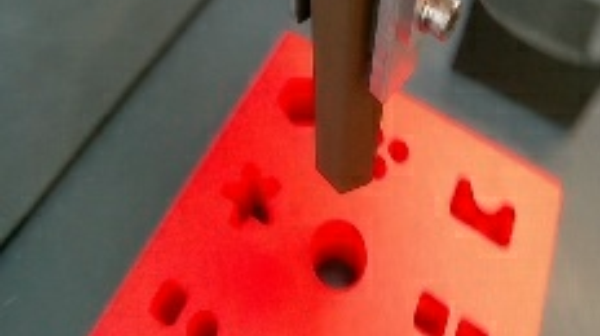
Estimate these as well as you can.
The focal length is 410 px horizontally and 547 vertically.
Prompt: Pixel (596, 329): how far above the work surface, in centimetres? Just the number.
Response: 0.0

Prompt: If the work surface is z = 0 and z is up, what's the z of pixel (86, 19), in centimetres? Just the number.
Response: 5.0

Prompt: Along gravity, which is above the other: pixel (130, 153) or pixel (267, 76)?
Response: pixel (267, 76)

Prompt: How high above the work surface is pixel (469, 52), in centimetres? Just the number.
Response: 2.4

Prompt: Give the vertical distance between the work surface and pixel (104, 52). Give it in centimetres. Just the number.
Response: 3.1

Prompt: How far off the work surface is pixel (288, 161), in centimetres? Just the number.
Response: 4.9

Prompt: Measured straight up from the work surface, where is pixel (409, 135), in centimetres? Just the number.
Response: 4.9

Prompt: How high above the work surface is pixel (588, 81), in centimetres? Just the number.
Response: 4.9

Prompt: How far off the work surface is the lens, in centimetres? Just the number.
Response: 29.8

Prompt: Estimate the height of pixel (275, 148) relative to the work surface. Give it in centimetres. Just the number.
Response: 4.9

